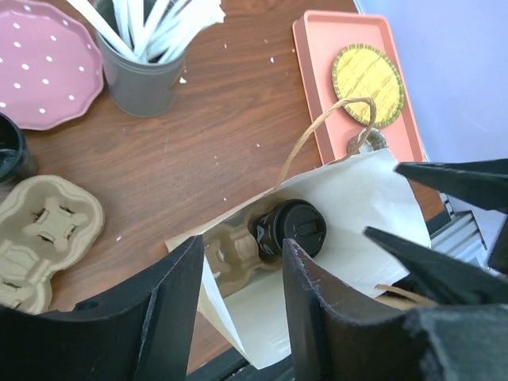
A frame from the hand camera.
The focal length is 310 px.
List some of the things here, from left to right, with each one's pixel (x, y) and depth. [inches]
1. black cup: [17, 164], 13.5 in
2. purple polka dot plate: [51, 66], 17.6 in
3. white wrapped straw: [122, 13], 14.2 in
4. white wrapped straw: [124, 52], 14.6 in
5. white wrapped straw: [138, 31], 14.9 in
6. gray cup: [144, 90], 16.2 in
7. white wrapped straw: [144, 42], 15.3 in
8. white wrapped straw: [168, 22], 14.7 in
9. black cup: [298, 220], 16.8 in
10. pink tray: [319, 36], 24.6 in
11. yellow round coaster: [359, 70], 25.0 in

